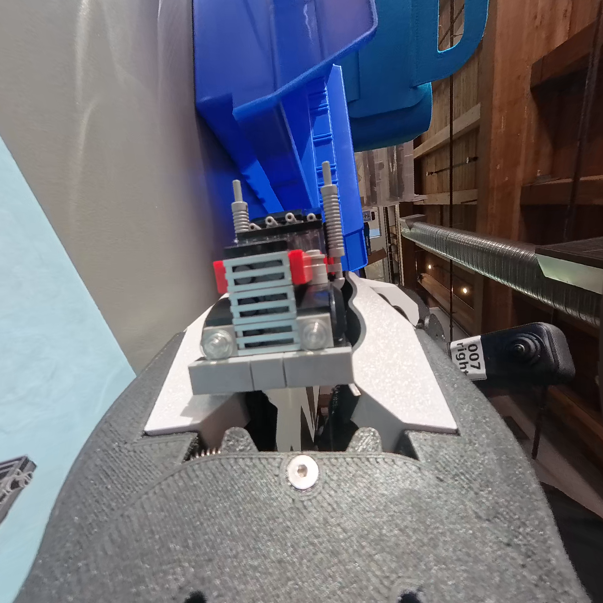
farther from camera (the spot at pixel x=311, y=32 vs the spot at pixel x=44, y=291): the spot at pixel x=311, y=32
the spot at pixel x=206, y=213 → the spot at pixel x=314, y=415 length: 353 millimetres
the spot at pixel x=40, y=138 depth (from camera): 66 millimetres
